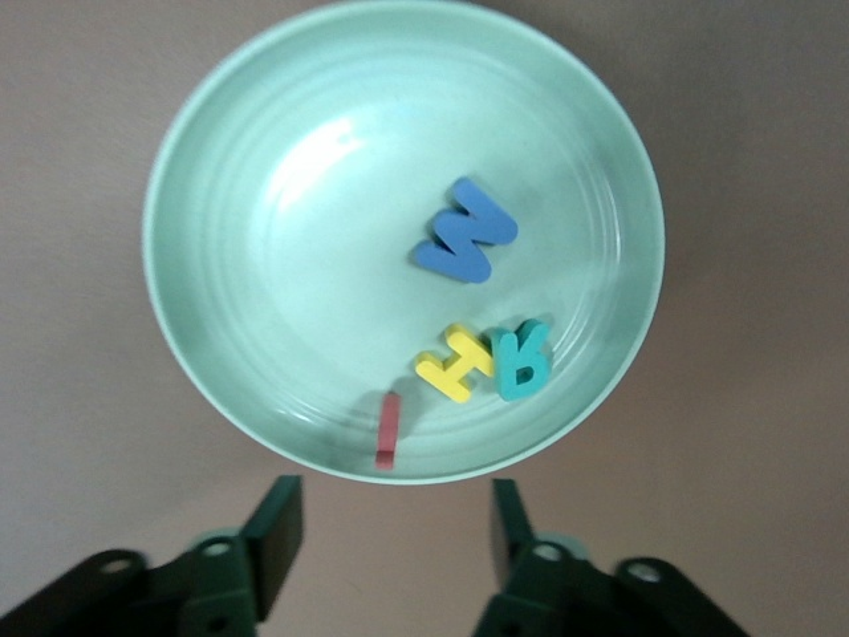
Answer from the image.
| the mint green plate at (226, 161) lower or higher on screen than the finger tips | Higher |
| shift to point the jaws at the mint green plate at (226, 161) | Left 66mm, up 121mm |
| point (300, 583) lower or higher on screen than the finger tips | Lower |
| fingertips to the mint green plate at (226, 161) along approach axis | 38mm |
